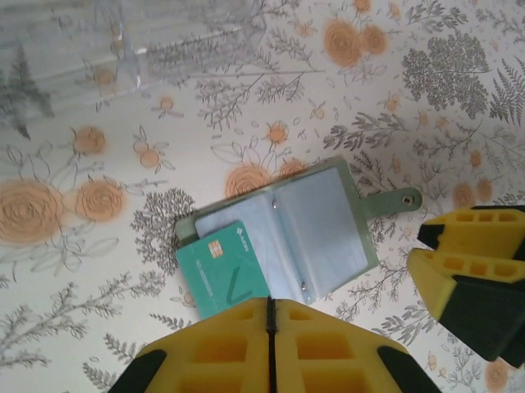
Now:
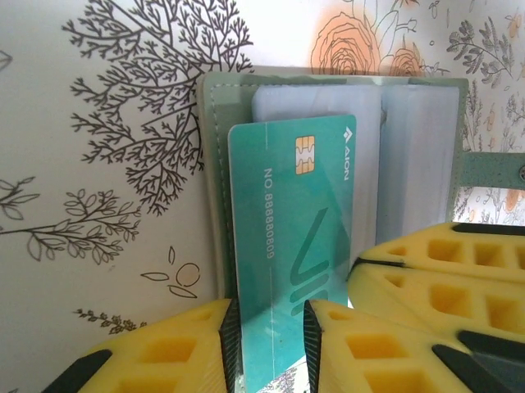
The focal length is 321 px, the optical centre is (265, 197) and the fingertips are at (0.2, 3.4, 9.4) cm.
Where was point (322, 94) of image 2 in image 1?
[229, 212]
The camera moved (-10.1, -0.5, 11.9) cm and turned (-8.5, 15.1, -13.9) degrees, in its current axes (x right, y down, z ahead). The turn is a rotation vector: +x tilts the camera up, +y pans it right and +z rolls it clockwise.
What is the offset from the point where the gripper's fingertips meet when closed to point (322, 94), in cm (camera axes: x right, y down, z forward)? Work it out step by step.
Same point in image 1: (229, 212)
Lens distortion: small
Without the rotation = (229, 212) rotated by (8.5, -15.1, 13.9) degrees = (142, 143)
Disparity in x = 142 - 322 = -180 px
Pixels from centre = 142 - 265 = -123 px
Depth = (focal length * move right - pixels from centre * move ahead) / disparity = (321 * (-10.1) - (-123) * 11.9) / (-180) = (-3242.1 - (-1463.7)) / (-180) = -1778.4 / (-180) = 9.9 cm
Right of the camera = (x - centre x) * depth / focal length = (322 - 265) * 9.9 / 321 = 1.8 cm
Down from the camera = (y - centre y) * depth / focal length = (94 - 197) * 9.9 / 321 = -3.2 cm
Offset = (right, down, depth) - fingertips = (1.8, -3.2, 9.9) - (0.2, 3.4, 9.4) = (1.6, -6.6, 0.5) cm
Is that point where the fingertips would close? no
